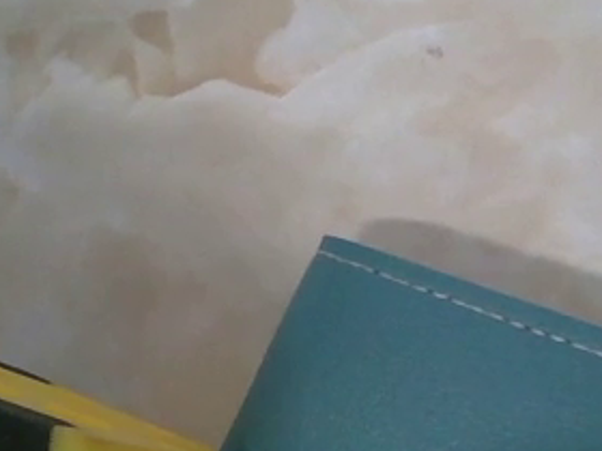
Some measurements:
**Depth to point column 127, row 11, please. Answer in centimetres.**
The camera is 19.6 cm from point column 127, row 11.

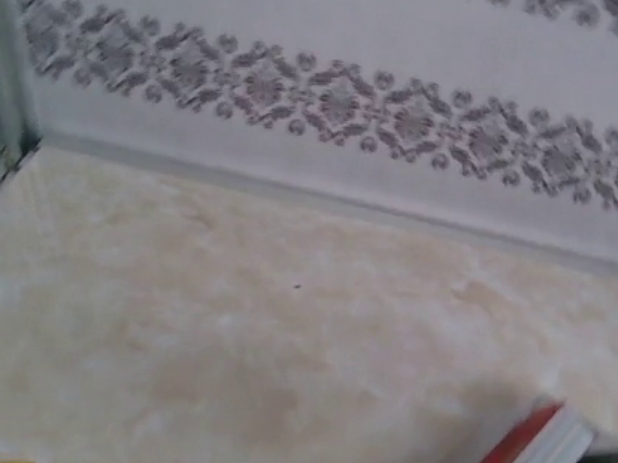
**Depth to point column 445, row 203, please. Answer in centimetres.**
The camera is 50.1 cm from point column 445, row 203.

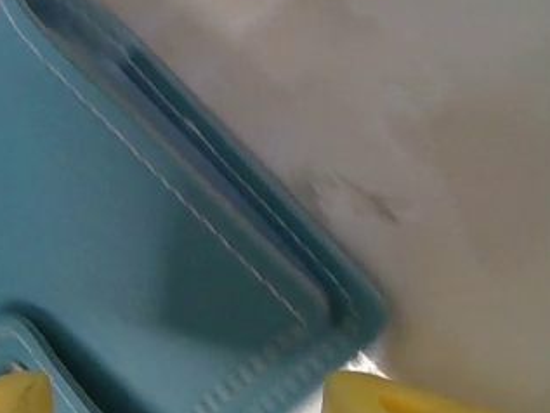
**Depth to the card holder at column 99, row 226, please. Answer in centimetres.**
The camera is 10.0 cm from the card holder at column 99, row 226.

